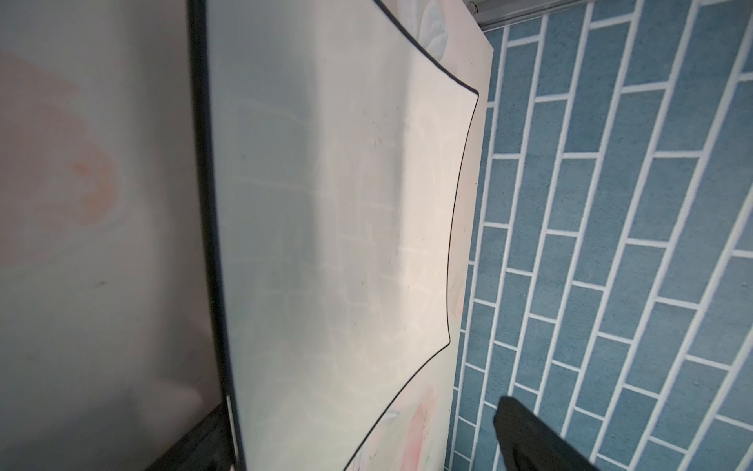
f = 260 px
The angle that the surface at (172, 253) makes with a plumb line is 90 degrees.
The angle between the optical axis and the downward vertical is 57 degrees.
